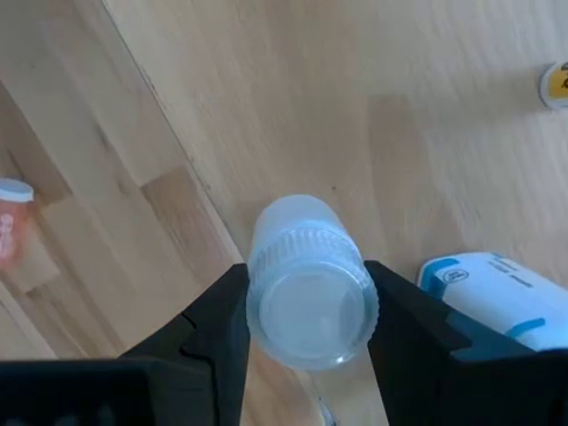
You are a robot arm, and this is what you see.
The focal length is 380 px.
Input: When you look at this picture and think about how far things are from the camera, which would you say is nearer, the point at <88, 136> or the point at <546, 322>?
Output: The point at <546, 322>, by the look of it.
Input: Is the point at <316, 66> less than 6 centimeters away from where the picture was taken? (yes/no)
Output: no
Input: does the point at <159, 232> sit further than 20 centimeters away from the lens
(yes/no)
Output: yes
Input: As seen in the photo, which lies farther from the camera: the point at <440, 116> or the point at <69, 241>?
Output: Looks like the point at <69, 241>.
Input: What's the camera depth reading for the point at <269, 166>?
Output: It's about 14.1 centimeters away.
